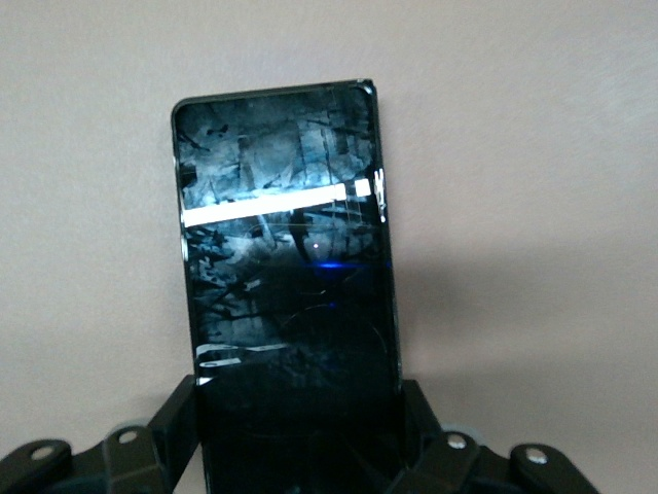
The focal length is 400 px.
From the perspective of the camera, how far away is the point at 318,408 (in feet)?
0.47

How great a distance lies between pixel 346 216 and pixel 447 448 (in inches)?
3.12

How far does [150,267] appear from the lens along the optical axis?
0.512 ft

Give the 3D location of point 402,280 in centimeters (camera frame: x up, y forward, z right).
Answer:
(-1.3, 15.7, 2.8)

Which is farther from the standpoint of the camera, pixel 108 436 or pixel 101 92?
pixel 101 92

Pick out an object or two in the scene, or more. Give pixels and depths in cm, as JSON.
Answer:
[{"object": "phone", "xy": [283, 258], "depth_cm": 14.4}]

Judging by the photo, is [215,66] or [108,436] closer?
[108,436]

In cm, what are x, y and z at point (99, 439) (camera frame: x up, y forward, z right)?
(-7.7, 15.9, -9.4)

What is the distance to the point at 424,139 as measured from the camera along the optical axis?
155 mm

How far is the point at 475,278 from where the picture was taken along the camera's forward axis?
157mm

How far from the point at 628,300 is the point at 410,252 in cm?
9.0

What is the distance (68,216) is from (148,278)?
40mm

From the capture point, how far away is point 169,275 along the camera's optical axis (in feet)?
0.51

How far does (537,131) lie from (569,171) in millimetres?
20

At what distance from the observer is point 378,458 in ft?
0.47

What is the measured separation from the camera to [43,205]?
0.15m

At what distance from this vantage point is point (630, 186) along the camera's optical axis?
157 millimetres
